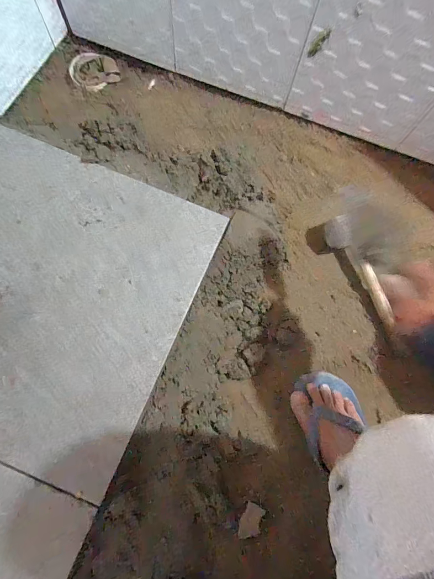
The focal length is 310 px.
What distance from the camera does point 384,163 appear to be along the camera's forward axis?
66.6cm

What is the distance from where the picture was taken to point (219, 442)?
52.3cm

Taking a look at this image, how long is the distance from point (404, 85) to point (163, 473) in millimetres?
766

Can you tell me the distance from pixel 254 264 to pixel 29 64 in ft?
2.083

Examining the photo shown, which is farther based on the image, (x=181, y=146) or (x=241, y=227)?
(x=181, y=146)

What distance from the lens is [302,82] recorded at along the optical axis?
23.83 inches

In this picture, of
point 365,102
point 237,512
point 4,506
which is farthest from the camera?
point 365,102

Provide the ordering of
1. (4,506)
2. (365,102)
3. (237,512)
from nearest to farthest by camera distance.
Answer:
1. (4,506)
2. (237,512)
3. (365,102)

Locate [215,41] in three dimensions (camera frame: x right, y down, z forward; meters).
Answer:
(-0.004, -0.481, 0.603)

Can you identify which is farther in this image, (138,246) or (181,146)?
(181,146)

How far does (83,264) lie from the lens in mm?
534

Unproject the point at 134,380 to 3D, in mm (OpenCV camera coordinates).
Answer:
(-130, 144, 489)

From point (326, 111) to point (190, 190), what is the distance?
12.96 inches

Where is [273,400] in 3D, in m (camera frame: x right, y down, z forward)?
(0.098, 0.194, 0.541)

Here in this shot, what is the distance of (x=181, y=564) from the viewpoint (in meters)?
0.466

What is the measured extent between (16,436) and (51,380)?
0.085m

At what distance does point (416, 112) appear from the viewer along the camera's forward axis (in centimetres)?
57.1

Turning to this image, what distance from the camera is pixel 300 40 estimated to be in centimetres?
54.1

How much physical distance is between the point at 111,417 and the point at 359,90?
0.711m

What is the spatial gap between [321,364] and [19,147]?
0.703m

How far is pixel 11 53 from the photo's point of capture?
61.6cm

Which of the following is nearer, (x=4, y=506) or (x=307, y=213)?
(x=4, y=506)

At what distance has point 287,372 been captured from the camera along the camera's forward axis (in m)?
0.553
